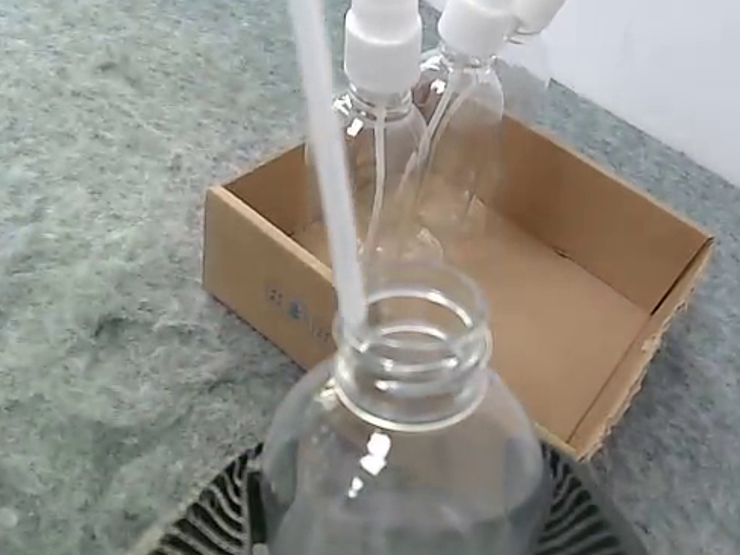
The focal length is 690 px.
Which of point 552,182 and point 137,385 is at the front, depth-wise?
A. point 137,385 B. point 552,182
A.

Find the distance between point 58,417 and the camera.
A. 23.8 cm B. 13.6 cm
A.

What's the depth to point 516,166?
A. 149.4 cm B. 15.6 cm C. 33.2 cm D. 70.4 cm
C.

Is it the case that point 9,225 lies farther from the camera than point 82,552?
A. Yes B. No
A.

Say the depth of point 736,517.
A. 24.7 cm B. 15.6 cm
A.

